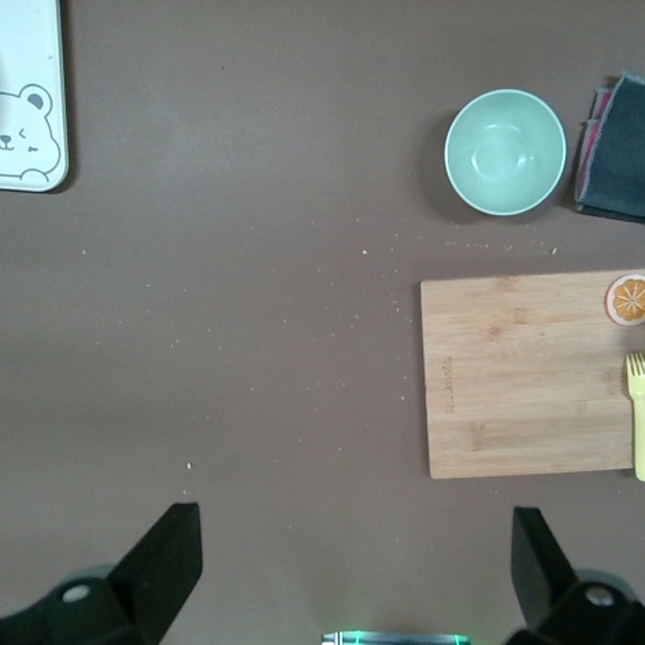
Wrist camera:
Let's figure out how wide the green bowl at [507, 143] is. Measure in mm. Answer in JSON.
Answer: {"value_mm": 118}
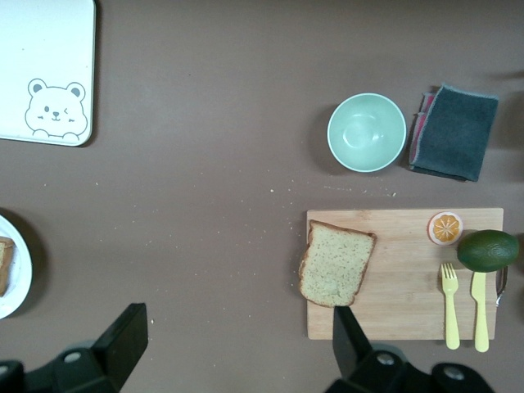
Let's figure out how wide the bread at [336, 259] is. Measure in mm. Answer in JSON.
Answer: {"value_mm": 107}
